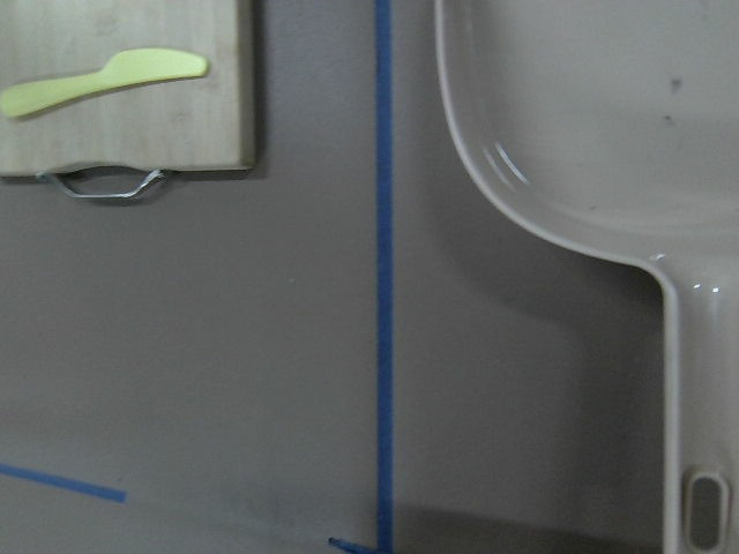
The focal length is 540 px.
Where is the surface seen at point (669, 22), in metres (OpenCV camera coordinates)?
(0.144, -0.125, 0.258)

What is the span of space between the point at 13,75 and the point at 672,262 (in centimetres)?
43.7

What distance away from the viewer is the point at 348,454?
1.099 ft

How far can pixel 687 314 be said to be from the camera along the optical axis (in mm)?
264

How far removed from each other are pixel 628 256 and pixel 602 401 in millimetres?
77

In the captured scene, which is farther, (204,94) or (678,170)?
(204,94)

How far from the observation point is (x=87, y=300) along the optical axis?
40.0cm

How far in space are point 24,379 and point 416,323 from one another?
33.0 cm

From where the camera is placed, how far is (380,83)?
31.1cm

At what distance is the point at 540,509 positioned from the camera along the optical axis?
296 mm

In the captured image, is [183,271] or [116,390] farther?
[116,390]

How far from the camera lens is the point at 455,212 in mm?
302

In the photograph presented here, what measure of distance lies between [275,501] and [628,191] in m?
0.285

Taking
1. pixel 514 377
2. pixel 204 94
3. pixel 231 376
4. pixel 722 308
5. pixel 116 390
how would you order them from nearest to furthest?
pixel 722 308 < pixel 514 377 < pixel 204 94 < pixel 231 376 < pixel 116 390

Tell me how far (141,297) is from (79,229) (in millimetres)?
74

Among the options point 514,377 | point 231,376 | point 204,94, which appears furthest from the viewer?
point 231,376

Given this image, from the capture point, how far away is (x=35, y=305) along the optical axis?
0.420 m

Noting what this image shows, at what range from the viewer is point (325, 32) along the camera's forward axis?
32.0cm

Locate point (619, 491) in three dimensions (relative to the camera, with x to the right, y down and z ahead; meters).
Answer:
(0.131, 0.111, 0.282)

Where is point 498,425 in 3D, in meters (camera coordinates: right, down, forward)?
(0.072, 0.082, 0.302)

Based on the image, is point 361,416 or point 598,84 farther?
point 361,416

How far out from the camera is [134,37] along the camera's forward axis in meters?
0.341

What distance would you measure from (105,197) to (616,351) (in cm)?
34.3
